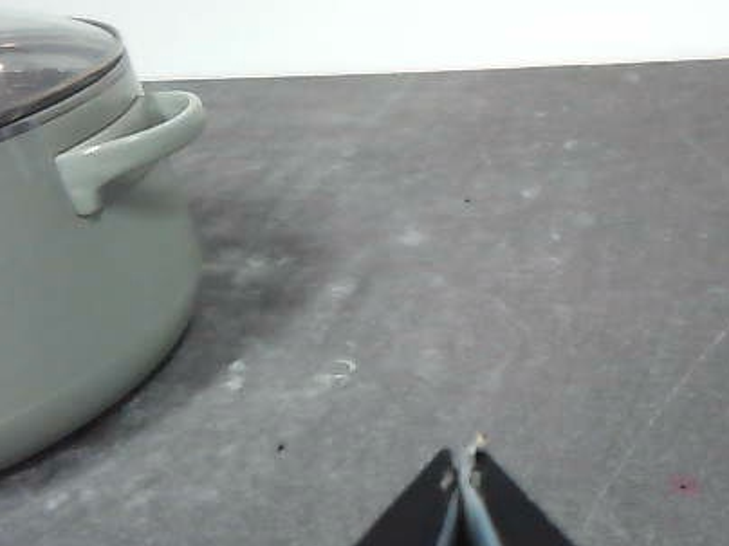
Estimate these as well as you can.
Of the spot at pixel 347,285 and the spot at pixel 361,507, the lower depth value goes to the spot at pixel 361,507.
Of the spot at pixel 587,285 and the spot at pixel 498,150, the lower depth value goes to the spot at pixel 587,285.
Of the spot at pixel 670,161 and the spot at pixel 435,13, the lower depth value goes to the spot at pixel 670,161.
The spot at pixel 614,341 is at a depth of 14 inches.
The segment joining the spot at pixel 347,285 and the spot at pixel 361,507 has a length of 7 inches.
